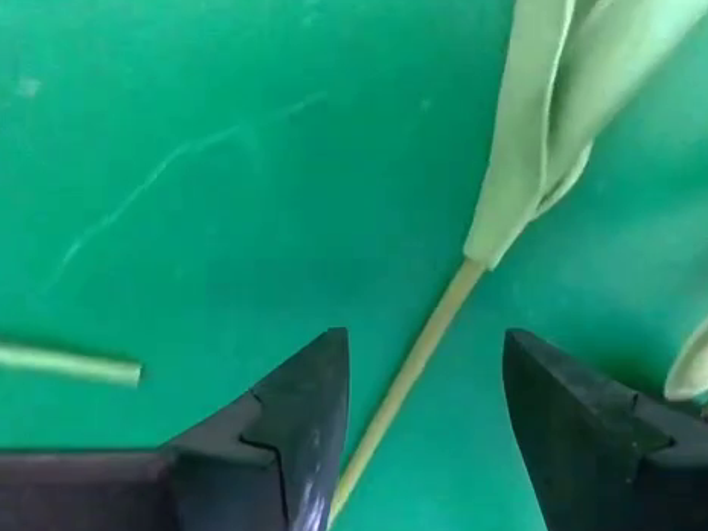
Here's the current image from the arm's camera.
How far away does the spot at column 507, row 70 sit from the point where this was shot? A rough figure will do. I'd say 0.08 m.
What is the Euclidean distance between the pale stem seen at column 407, row 378 and the spot at column 314, row 308? A rough figure will do. roughly 0.03 m
Work out how far the spot at column 270, row 340 is from the camera's viewpoint. A rough figure will do. I'd estimate 0.12 m.
what depth is the green leaf seen at column 558, row 96 at
A rough figure will do. Its depth is about 0.08 m.
